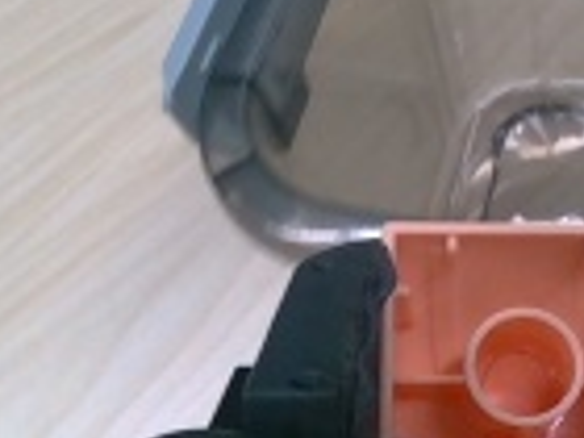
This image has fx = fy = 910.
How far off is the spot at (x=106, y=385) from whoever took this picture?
approx. 31.4 centimetres
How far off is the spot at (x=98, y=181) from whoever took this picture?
approx. 36.0 centimetres
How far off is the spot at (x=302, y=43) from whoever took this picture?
approx. 21.0 centimetres
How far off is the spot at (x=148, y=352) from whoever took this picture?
approx. 31.6 centimetres
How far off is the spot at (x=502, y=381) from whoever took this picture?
approx. 9.4 centimetres
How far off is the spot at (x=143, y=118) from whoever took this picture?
approx. 37.1 centimetres
